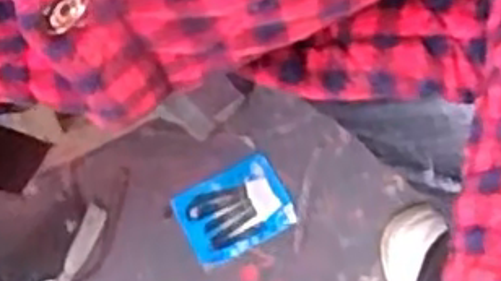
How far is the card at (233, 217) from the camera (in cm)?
78.7
